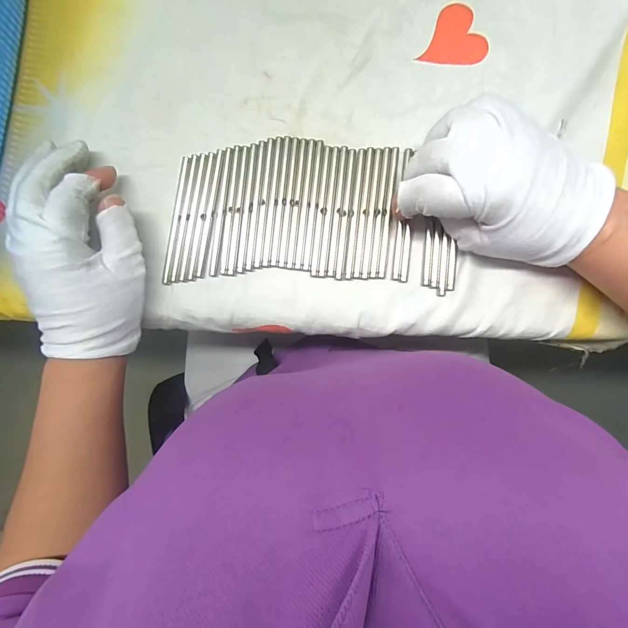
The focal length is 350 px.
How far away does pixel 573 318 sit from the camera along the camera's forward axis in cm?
25.4

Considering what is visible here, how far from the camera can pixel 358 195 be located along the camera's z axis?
0.832ft

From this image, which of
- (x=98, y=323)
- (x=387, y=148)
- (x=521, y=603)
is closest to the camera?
(x=521, y=603)

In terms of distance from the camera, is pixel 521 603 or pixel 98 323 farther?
pixel 98 323

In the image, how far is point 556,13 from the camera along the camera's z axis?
245mm

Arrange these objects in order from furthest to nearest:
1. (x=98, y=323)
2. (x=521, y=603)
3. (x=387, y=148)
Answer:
(x=387, y=148)
(x=98, y=323)
(x=521, y=603)

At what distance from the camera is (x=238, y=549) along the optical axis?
14.7cm

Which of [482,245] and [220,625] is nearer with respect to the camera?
[220,625]

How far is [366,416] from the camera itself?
18.8cm

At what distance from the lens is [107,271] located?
223 mm

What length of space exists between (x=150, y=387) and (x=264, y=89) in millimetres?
466

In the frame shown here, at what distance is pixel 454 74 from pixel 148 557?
33.9 cm

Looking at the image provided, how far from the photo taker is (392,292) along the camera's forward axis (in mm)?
257

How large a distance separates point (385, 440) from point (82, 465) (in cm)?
21.0

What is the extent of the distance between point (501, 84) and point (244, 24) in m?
0.187

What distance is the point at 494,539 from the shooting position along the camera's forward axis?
14.0cm

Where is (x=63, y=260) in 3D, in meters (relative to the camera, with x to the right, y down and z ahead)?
(-0.148, -0.032, 0.209)

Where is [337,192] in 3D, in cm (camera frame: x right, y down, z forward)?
(1.7, -8.7, 25.3)

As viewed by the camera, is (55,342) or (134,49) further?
(134,49)

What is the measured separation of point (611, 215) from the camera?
0.669ft

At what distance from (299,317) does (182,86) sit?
187 millimetres

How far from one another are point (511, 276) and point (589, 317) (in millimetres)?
63

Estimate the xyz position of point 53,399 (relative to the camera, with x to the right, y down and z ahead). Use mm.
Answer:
(-172, 56, 234)
